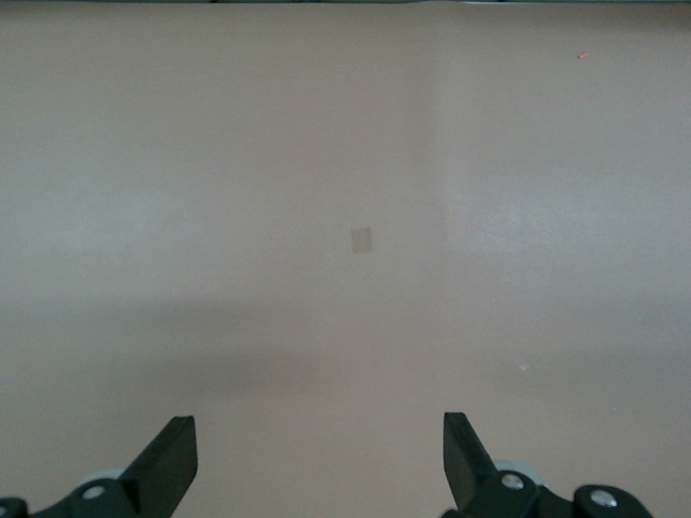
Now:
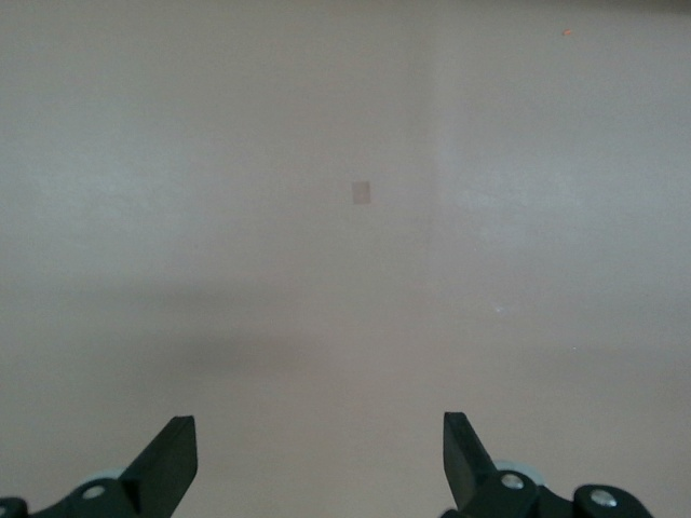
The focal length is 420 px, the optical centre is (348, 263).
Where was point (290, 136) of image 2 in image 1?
[280, 179]
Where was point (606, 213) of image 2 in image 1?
[638, 253]
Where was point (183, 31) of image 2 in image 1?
[157, 68]
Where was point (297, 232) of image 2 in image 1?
[290, 286]
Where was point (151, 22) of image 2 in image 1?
[122, 59]
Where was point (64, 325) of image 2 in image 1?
[24, 401]
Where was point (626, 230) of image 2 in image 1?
[663, 271]
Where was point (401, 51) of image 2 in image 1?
[400, 81]
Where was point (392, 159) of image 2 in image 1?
[395, 200]
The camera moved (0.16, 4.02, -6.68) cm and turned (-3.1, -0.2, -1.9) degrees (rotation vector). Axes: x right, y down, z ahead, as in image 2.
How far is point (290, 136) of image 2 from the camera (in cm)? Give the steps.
In image 1: (280, 179)
Lens distortion: small
Corrected for the turn = (280, 179) rotated by (3.1, 0.2, 1.9) degrees = (284, 153)
Parallax in y = 153 − 136 = 17 px
Pixels from centre = 153 − 263 = -110 px
Depth = (focal length × move down − pixels from centre × move ahead) / parallax = (420 × 4.02 − (-110) × (-6.68)) / 17 = (1688.4 − 734.8) / 17 = 953.6 / 17 = 56.1 cm
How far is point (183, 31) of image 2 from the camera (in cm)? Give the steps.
In image 1: (157, 68)
Lens distortion: small
Corrected for the turn = (157, 68) rotated by (3.1, 0.2, 1.9) degrees = (161, 34)
Parallax in x = 161 − 183 = -22 px
Pixels from centre = 161 − 348 = -187 px
Depth = (focal length × move right − pixels from centre × move ahead) / parallax = (420 × 0.16 − (-187) × (-6.68)) / (-22) = (67.2 − 1249.16) / (-22) = -1181.96 / (-22) = 53.7 cm
